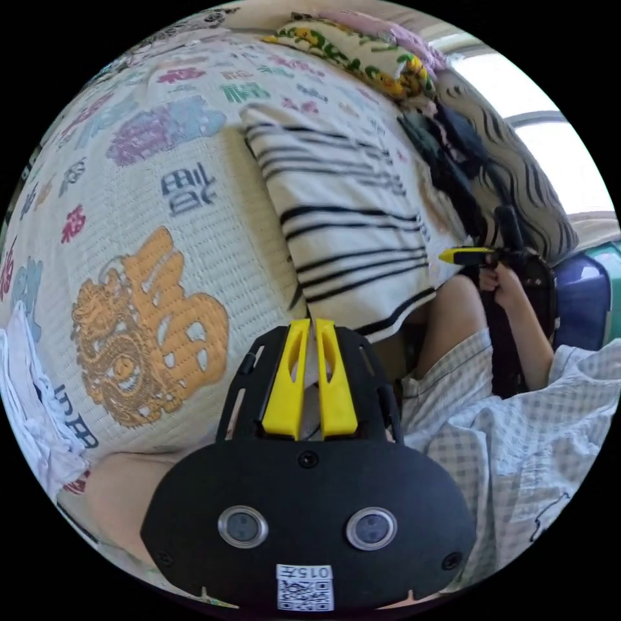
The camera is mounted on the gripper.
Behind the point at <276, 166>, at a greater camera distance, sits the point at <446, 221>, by 281 mm.
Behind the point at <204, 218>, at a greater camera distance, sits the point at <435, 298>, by 264 mm.
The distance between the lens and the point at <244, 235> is 180 mm.
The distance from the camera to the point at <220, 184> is 163 mm.
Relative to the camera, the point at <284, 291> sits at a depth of 203 mm.
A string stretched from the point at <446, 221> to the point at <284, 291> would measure 590 mm.
